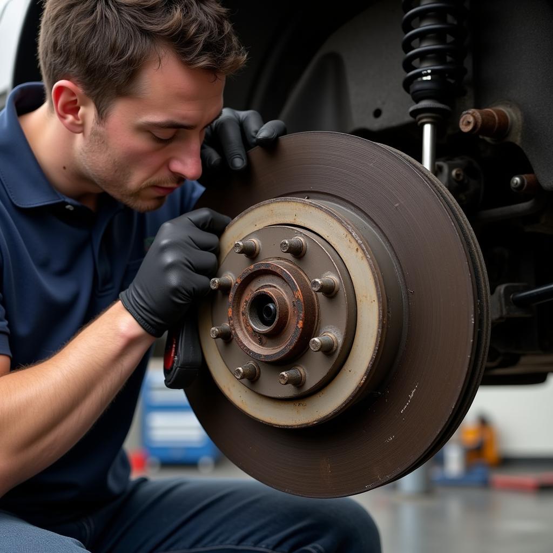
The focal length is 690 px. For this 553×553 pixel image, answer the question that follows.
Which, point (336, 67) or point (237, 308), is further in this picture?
point (336, 67)

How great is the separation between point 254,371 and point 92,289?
39cm

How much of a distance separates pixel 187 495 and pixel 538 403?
4399 millimetres

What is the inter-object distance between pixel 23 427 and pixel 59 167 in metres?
0.45

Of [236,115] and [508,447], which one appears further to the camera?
[508,447]

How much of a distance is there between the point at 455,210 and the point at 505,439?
4.70 meters

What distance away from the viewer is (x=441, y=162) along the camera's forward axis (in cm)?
106

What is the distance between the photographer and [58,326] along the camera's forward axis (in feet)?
3.67

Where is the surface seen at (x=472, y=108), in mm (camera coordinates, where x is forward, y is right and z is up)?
(1031, 292, 251)

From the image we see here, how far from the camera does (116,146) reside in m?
1.04

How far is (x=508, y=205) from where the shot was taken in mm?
1152

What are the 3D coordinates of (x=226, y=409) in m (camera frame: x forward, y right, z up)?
(1.04, -0.08, -0.20)

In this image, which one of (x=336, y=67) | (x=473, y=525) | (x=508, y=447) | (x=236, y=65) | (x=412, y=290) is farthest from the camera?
(x=508, y=447)

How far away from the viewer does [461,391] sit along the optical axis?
789 millimetres

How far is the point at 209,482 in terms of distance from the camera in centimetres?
130

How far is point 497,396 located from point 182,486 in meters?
4.39

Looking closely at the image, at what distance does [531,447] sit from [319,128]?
14.5 ft

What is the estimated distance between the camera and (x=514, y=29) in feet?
3.28

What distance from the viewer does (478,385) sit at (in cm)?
83

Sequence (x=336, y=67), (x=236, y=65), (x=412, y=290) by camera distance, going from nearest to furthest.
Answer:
1. (x=412, y=290)
2. (x=236, y=65)
3. (x=336, y=67)

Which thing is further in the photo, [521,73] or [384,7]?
[384,7]

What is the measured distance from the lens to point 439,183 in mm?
858

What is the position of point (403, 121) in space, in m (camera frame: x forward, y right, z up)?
(1.13, 0.21, 0.25)
